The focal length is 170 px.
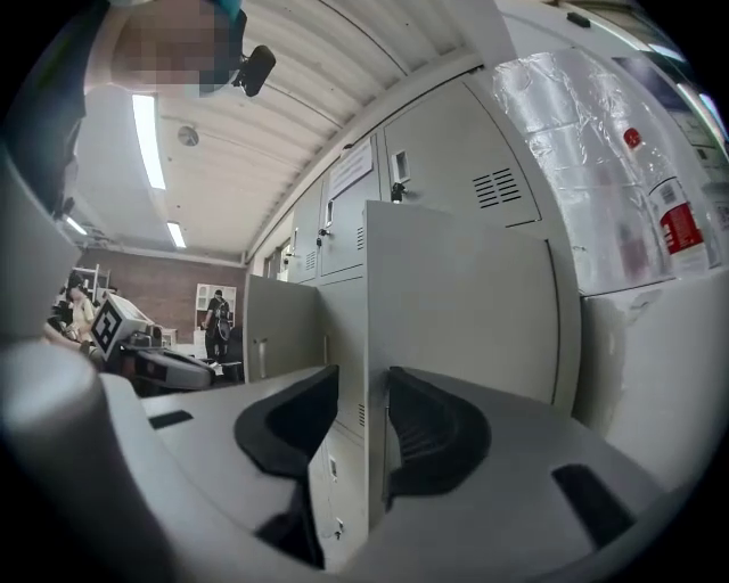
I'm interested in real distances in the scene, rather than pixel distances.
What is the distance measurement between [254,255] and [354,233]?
431.1 centimetres

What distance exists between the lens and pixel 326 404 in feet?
0.280

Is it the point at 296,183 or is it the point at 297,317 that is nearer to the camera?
the point at 297,317

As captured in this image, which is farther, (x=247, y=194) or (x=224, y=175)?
(x=247, y=194)

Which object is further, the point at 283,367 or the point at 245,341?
the point at 283,367

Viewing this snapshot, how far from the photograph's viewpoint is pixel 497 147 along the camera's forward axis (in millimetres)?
206

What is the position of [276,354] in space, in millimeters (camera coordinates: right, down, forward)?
(-222, 180, 392)

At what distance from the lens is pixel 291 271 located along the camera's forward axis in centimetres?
75.3

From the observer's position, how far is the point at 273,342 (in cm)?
39.1

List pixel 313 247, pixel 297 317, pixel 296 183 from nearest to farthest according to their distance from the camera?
pixel 297 317 → pixel 313 247 → pixel 296 183

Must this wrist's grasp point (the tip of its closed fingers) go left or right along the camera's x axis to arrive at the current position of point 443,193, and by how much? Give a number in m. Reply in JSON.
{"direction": "right", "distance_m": 0.156}

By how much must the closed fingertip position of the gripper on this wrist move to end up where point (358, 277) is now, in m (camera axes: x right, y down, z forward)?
(-0.006, -0.070, 0.321)

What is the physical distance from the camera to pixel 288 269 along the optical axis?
781 millimetres

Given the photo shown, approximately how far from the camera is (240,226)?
2.806m

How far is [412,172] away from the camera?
0.334 metres

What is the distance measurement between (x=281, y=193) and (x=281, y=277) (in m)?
1.580

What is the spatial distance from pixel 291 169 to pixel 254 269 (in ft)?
9.332

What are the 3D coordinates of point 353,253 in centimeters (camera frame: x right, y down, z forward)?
(-2.6, -8.1, 44.8)

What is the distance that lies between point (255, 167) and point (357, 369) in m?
2.320

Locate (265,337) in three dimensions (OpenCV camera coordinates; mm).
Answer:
(-235, 129, 371)

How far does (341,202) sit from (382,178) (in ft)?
0.561

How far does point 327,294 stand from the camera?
51.9 centimetres

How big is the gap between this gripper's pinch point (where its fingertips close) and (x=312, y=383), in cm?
3.5

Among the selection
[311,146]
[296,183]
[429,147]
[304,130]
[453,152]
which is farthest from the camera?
[296,183]

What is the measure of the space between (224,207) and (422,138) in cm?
313.2

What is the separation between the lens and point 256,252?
3.644 metres

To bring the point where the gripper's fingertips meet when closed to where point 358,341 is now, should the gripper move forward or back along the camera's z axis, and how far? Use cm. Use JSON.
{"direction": "forward", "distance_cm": 29.8}
